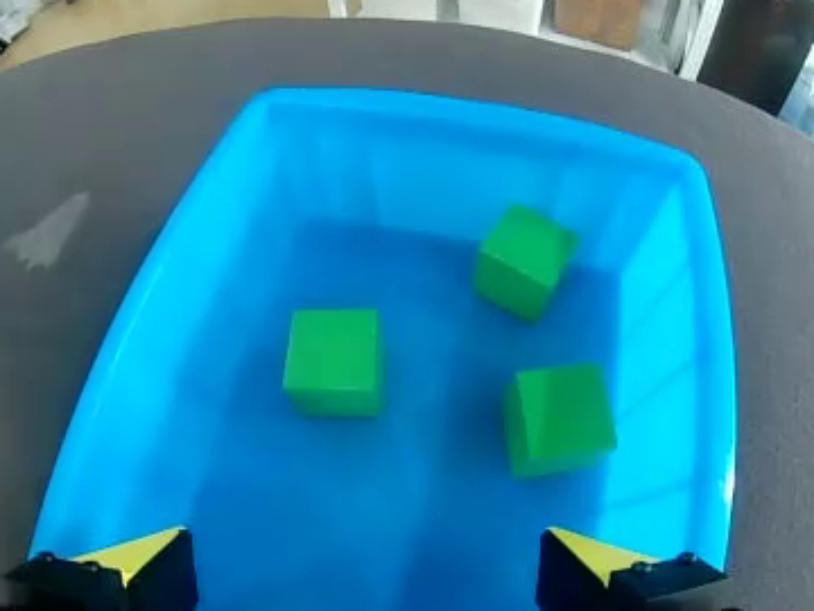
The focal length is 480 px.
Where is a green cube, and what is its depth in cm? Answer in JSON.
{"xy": [335, 360], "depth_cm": 15.3}
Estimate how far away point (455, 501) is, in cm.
16.3
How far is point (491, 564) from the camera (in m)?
0.154
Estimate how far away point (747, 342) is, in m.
0.179
